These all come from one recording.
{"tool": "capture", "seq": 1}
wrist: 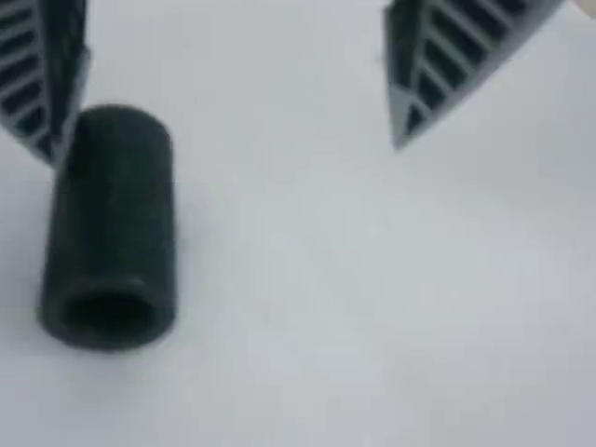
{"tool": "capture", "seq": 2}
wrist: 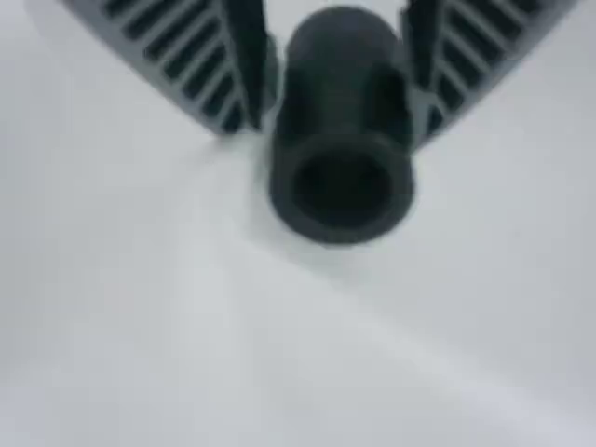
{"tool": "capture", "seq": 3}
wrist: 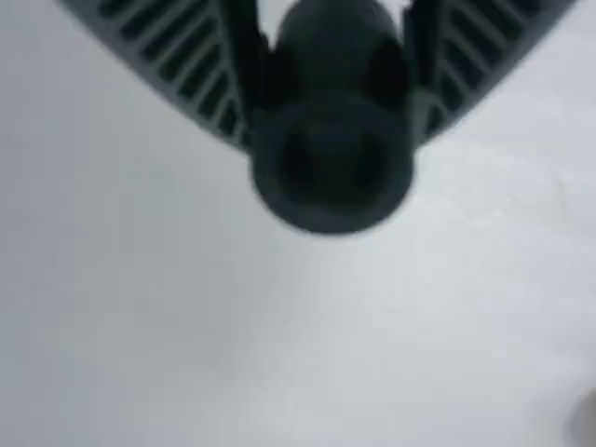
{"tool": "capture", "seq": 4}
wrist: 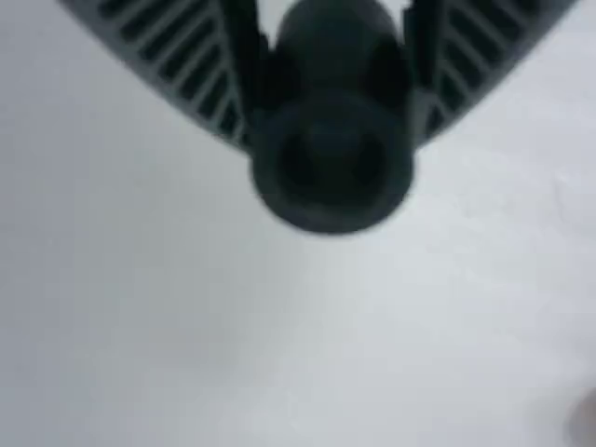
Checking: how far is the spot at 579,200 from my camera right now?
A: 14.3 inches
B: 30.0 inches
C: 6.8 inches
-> C
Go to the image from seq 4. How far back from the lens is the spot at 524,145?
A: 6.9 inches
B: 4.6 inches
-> A
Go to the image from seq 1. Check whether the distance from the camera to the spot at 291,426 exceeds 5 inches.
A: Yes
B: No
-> A
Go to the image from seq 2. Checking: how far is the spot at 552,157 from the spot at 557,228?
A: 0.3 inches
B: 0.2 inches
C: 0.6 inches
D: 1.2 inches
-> D
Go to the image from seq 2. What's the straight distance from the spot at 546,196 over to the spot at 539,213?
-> 0.3 inches.
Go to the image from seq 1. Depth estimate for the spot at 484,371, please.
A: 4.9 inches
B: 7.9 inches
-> B
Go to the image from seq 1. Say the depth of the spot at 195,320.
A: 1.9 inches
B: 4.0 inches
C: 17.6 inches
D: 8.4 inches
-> D
